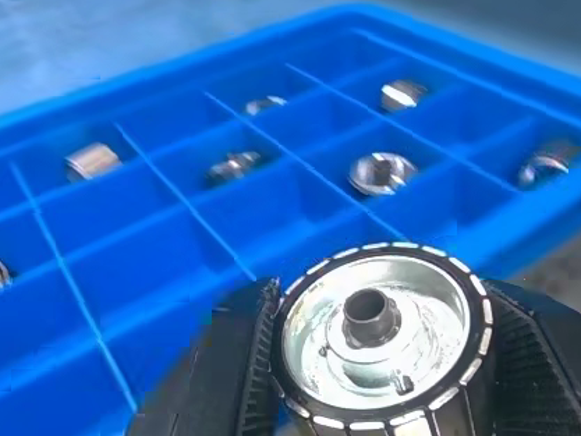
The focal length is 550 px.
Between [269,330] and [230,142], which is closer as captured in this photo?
[269,330]

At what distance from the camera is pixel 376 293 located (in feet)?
0.27

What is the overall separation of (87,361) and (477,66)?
0.818 ft

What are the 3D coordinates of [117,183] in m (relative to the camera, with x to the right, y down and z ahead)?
(-0.085, -0.017, 0.275)

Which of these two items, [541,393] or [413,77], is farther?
[413,77]

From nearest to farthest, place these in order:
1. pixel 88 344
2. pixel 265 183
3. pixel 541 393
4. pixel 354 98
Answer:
pixel 541 393 < pixel 88 344 < pixel 265 183 < pixel 354 98

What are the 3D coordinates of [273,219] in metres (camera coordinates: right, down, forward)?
(-0.008, 0.001, 0.276)

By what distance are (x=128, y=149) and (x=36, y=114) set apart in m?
0.05

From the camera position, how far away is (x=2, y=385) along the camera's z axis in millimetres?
229

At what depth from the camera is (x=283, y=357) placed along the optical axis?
8.5 centimetres

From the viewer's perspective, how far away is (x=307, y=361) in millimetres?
85

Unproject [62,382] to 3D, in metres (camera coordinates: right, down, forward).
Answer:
(-0.077, 0.056, 0.187)

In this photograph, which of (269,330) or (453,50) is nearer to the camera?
(269,330)

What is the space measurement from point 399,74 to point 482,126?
66 millimetres

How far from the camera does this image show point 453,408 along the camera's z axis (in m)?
0.07

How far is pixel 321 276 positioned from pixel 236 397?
34mm

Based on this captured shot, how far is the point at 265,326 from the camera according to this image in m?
0.08

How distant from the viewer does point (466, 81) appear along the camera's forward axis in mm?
310

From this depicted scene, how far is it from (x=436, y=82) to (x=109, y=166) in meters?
0.20

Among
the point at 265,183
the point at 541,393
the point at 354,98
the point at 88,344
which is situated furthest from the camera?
the point at 354,98

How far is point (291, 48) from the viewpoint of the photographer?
0.37m

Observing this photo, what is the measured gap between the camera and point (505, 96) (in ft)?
0.96

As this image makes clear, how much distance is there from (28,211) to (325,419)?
0.733 ft
